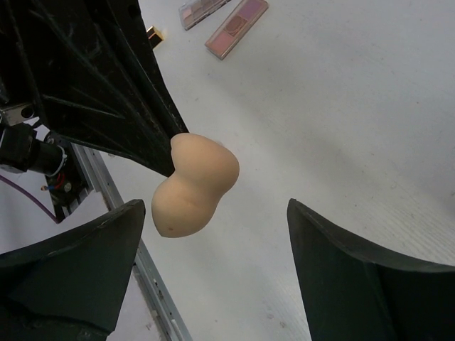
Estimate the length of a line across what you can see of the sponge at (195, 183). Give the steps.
Real span ≈ 5.0 cm
Endpoints: (179, 236), (210, 139)
Span in pixels = √((210 − 179)² + (236 − 139)²) = 102 px
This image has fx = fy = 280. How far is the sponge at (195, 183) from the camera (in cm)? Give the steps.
Depth = focal length × real span ÷ span in pixels = 280 × 5.0 ÷ 102 = 13.7 cm
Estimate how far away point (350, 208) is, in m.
0.29
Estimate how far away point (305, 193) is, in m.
0.32
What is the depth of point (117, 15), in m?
0.13
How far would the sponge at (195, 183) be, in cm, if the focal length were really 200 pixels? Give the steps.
Depth = focal length × real span ÷ span in pixels = 200 × 5.0 ÷ 102 = 9.8 cm
